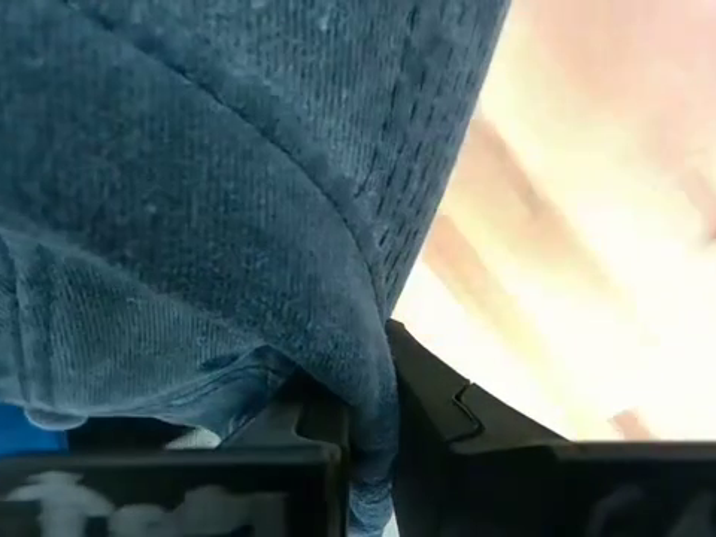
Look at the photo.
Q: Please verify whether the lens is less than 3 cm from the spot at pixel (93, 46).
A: No
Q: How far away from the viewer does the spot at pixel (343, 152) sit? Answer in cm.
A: Its depth is about 8.0 cm.
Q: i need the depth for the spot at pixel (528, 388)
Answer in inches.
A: It's about 10.0 in away.
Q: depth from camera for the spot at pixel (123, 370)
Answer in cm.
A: Roughly 9.1 cm.
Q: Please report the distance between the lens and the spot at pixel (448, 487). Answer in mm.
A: Roughly 61 mm from the viewpoint.
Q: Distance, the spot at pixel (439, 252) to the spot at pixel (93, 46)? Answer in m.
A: They're about 0.218 m apart.
